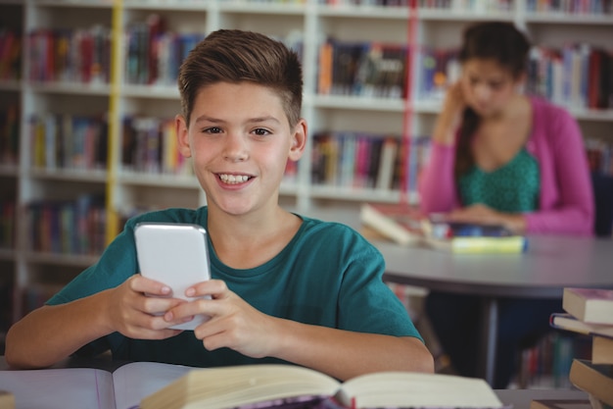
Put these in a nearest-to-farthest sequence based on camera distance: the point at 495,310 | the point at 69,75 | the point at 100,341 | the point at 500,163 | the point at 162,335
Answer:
the point at 162,335 → the point at 100,341 → the point at 495,310 → the point at 500,163 → the point at 69,75

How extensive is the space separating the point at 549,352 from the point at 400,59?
57.0 inches

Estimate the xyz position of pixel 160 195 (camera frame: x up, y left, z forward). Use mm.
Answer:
(47, 772, 4445)

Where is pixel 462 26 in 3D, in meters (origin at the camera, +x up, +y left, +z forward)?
(0.84, -0.74, 4.01)

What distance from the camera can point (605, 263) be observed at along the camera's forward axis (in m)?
2.09

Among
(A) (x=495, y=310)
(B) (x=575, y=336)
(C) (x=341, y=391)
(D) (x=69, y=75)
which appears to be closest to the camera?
(C) (x=341, y=391)

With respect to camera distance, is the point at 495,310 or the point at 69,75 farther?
the point at 69,75

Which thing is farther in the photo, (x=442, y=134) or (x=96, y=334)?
(x=442, y=134)

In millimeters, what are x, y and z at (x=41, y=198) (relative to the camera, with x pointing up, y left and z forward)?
(31, 1399, 4449)

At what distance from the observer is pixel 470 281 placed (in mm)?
1832

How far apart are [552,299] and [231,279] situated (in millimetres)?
1431

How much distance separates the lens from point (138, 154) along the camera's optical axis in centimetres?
418

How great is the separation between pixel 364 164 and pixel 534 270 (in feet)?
6.62

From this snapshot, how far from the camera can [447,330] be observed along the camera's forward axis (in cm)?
261

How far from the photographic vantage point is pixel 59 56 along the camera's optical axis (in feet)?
13.8

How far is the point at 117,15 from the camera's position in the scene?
4066mm

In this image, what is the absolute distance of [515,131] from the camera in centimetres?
283

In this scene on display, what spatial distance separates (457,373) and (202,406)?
77.8 inches

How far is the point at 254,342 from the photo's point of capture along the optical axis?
0.98 metres

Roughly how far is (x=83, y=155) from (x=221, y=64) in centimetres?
320

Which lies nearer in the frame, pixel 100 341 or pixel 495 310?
pixel 100 341

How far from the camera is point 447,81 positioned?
3.80 meters

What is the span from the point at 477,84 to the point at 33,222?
253 cm
